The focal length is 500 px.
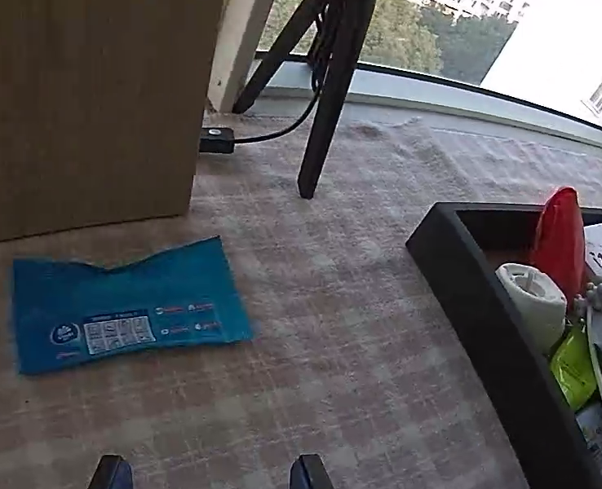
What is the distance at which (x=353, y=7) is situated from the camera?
30.3 cm

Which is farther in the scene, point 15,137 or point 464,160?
point 464,160

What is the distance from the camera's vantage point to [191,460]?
8.22 inches

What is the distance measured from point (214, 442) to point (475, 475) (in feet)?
0.522

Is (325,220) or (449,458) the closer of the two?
(449,458)

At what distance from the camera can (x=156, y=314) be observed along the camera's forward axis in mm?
249

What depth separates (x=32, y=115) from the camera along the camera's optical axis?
0.214 meters

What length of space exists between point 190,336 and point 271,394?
0.169ft

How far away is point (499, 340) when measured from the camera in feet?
0.988

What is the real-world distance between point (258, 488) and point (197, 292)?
110 mm

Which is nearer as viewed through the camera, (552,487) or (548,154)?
(552,487)

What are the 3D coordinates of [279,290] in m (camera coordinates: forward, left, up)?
(0.296, 0.013, -0.027)

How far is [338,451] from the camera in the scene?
24.1cm

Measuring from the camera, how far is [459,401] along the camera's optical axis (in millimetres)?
295

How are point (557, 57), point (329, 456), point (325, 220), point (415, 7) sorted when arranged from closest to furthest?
1. point (329, 456)
2. point (325, 220)
3. point (415, 7)
4. point (557, 57)

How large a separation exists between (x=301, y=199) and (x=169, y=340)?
158 mm

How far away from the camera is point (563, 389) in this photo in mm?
287

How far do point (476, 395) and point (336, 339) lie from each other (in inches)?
4.17

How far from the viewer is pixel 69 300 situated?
0.765 feet

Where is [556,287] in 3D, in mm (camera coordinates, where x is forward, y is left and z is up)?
(327, -185, -22)

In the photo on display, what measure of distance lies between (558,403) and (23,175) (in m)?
0.326

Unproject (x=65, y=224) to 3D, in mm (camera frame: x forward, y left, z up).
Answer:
(262, 131, 15)

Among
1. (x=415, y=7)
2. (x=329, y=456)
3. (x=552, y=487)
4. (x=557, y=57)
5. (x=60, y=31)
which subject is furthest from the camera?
(x=557, y=57)
